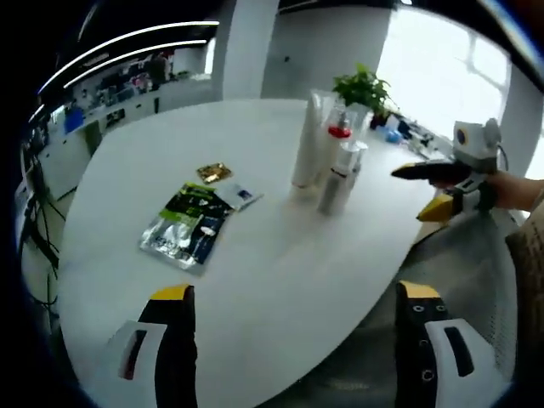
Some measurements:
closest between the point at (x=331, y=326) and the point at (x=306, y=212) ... point at (x=331, y=326)
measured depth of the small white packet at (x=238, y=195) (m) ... 0.297
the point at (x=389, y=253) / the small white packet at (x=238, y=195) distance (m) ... 0.272
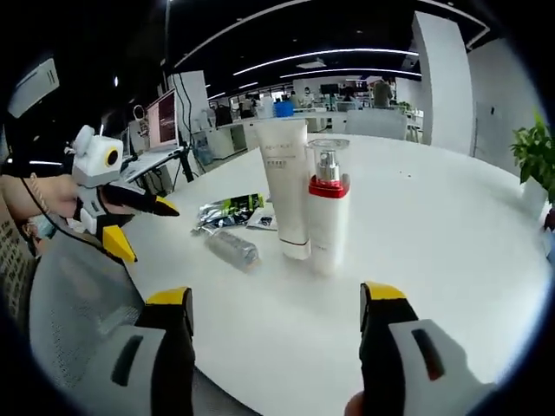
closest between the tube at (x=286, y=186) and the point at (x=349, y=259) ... tube at (x=286, y=186)
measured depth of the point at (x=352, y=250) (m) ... 0.252
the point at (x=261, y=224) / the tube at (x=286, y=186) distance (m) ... 0.155
